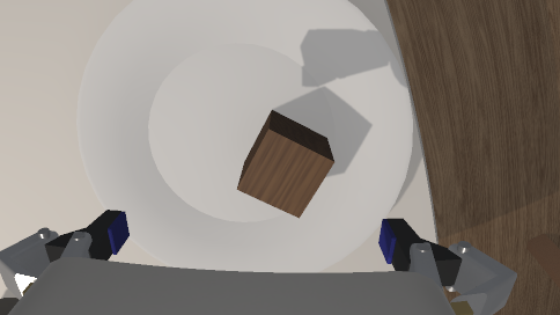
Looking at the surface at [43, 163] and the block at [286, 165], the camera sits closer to the block at [286, 165].
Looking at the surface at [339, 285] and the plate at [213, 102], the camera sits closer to the surface at [339, 285].
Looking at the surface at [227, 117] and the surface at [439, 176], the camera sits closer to the surface at [227, 117].
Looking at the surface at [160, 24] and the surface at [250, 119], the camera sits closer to the surface at [160, 24].
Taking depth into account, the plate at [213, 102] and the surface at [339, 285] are 16.0 cm apart.
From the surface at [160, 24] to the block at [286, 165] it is 10.3 cm.
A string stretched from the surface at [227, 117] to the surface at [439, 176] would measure 113.8 cm.
